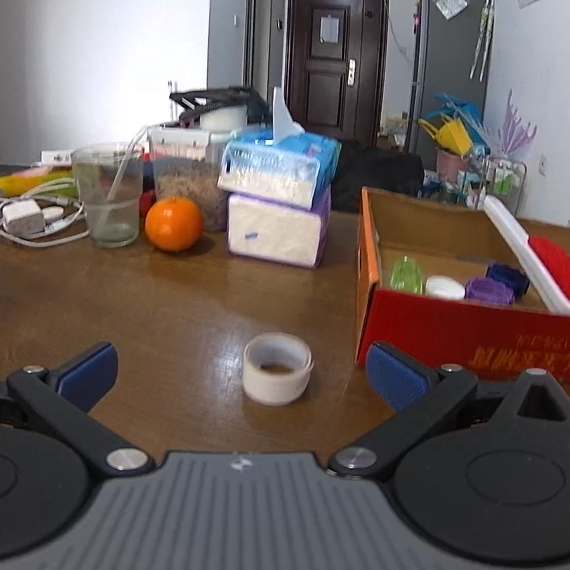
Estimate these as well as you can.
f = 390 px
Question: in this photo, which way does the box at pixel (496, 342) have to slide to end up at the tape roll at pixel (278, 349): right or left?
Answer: left

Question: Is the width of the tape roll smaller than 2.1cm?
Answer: no

